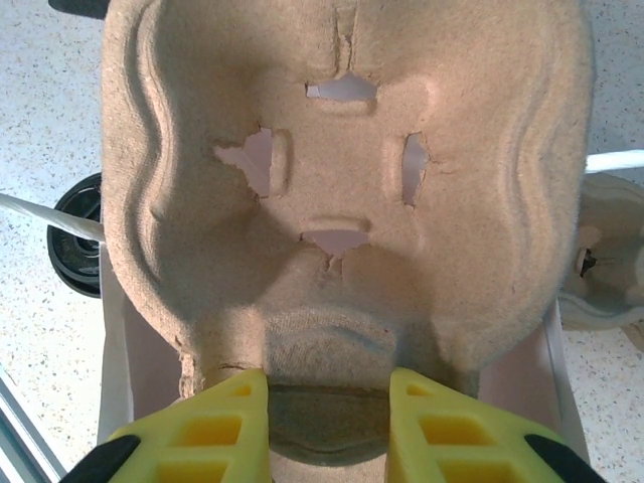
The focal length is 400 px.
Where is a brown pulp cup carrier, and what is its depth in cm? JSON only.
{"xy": [342, 171], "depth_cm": 11.9}
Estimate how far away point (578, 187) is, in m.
0.082
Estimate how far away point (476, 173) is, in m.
0.096
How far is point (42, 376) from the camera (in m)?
0.366
